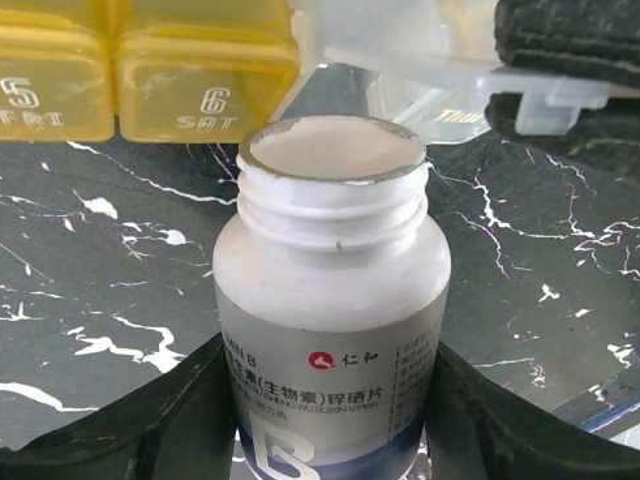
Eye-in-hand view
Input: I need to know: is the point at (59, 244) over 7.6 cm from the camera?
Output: Yes.
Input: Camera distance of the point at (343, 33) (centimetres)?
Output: 8.9 cm.
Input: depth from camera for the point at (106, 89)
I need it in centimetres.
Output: 8.5 cm.
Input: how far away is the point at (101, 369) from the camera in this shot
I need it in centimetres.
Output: 18.9 cm.
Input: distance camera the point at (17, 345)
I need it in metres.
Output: 0.171 m.
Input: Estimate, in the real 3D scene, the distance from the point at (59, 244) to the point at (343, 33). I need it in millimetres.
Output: 104 mm.
